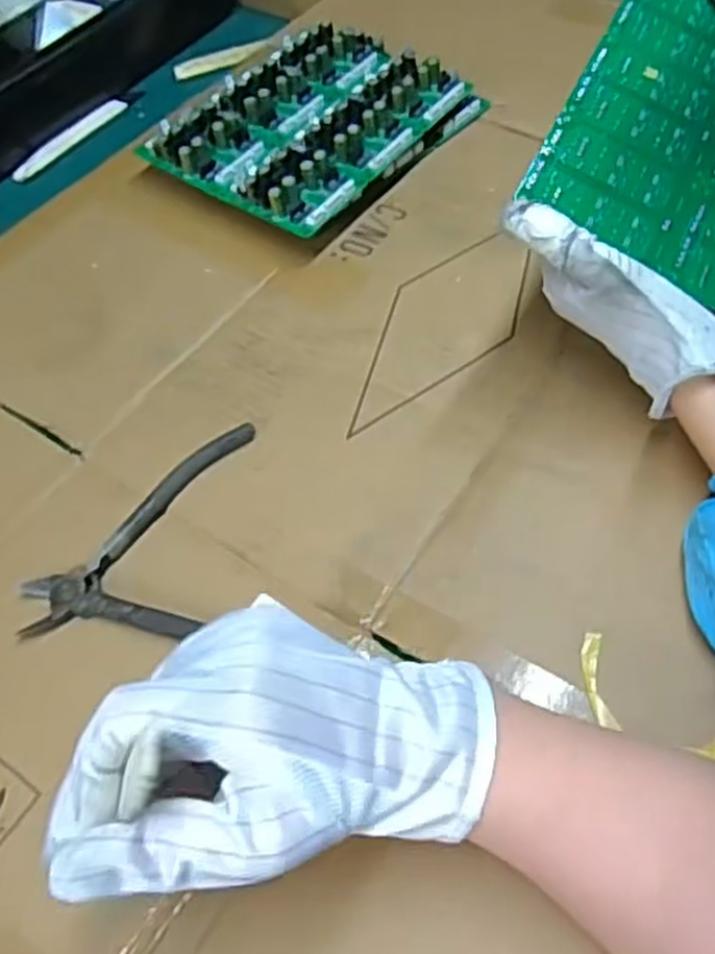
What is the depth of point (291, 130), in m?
0.619
